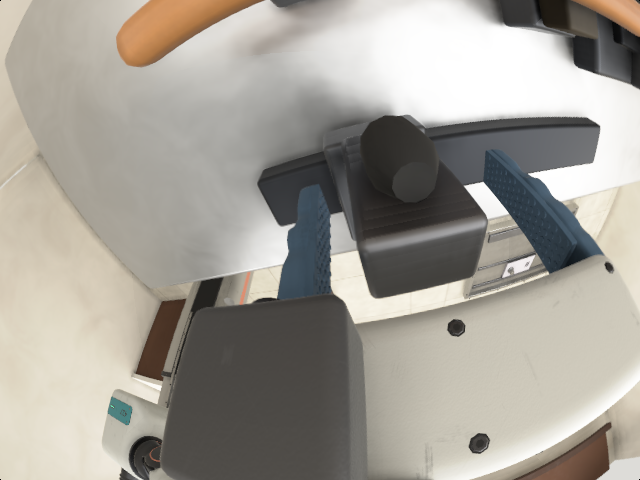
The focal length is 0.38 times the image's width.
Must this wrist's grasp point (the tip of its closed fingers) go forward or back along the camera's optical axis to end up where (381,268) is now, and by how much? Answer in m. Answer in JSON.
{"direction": "back", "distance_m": 0.074}

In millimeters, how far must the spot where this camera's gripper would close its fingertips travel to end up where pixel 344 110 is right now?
65

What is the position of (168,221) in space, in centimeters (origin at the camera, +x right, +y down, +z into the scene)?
(-15.4, -1.9, 21.1)

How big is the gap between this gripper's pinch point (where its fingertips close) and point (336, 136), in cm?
3.6

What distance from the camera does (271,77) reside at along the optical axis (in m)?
0.128

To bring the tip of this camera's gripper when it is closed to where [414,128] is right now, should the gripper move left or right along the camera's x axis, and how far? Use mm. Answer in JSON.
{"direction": "right", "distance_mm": 22}

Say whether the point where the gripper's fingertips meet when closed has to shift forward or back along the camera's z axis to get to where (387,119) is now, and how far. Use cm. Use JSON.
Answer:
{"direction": "back", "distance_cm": 7.1}

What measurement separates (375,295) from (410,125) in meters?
0.051

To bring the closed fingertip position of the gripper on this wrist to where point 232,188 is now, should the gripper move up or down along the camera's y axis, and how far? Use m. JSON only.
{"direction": "up", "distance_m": 0.019}

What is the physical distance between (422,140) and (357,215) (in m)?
0.027

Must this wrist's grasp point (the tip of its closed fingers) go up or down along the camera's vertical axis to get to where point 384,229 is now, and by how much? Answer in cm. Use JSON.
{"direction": "down", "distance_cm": 2.1}

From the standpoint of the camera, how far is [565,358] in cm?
2.7

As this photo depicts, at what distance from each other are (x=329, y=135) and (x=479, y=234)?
0.102 meters

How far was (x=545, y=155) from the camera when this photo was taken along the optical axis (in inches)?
5.05

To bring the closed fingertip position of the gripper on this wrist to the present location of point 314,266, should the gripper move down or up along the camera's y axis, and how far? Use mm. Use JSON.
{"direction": "down", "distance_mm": 33}

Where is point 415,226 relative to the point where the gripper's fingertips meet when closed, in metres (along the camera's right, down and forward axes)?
(0.020, 0.020, -0.080)

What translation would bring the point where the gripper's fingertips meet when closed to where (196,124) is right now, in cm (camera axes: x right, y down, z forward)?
(-9.5, -6.2, 1.3)

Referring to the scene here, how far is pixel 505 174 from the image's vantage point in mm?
91

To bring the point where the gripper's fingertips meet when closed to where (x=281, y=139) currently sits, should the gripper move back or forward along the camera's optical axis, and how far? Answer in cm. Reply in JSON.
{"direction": "forward", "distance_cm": 2.5}

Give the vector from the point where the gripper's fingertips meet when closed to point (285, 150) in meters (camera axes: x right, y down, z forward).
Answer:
(-0.028, -0.042, 0.031)
